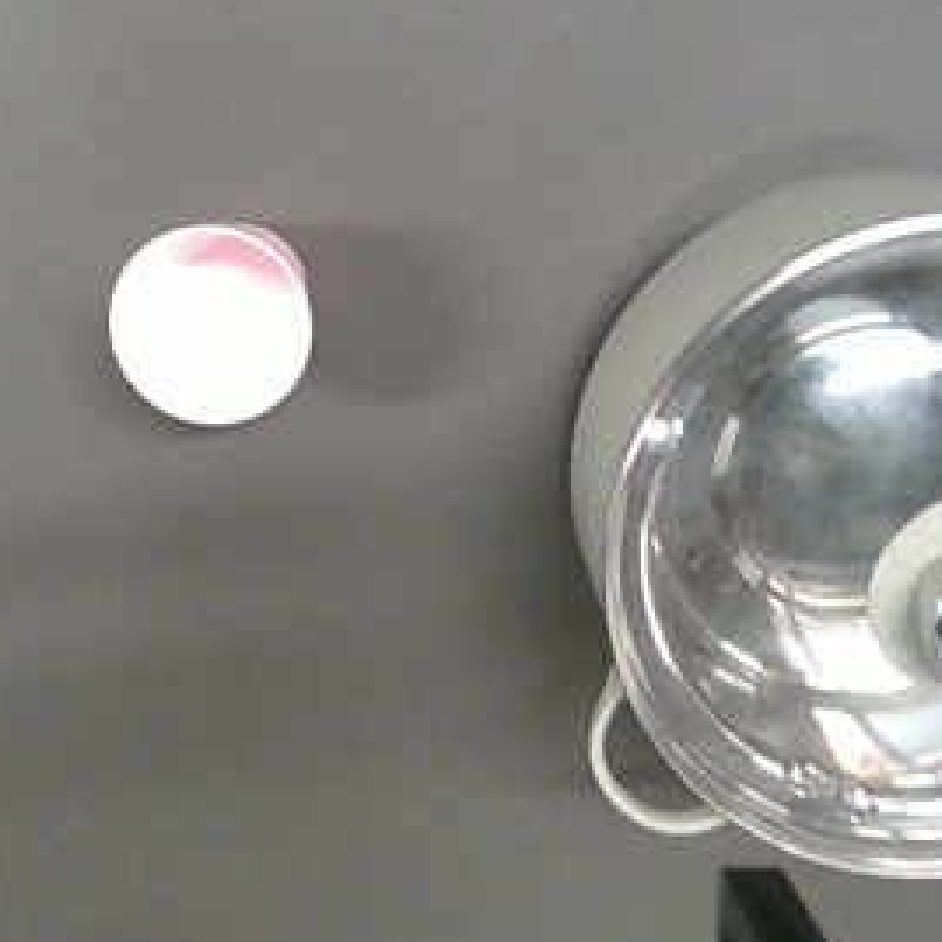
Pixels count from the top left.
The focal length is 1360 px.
Q1. Counting pixel columns from the left edge, does the pink cup @ (208, 327) come after the middle column?
A1. no

Q2. Drag the pale pot @ (656, 383) horizontally toward the nearest side edge of the frame. Which of its sides is at the front, right or left?
A2. right

Q3. Hooking the pale pot @ (656, 383) and towing it rightward across the picture would take it which way, away from the centre or toward the centre?
A3. away from the centre

